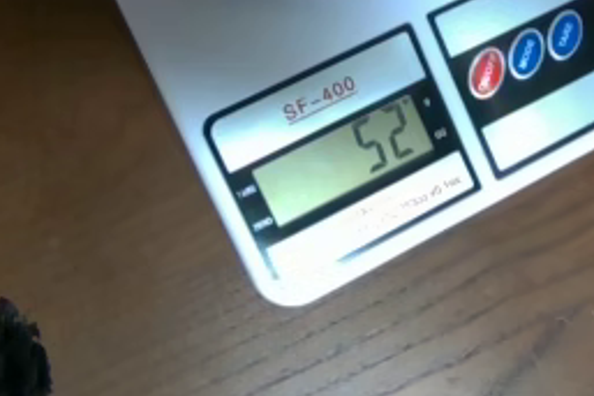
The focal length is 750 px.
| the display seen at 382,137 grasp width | 18 millimeters. |
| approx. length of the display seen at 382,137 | 51 millimeters. |
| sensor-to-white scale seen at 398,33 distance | 226 millimeters. |
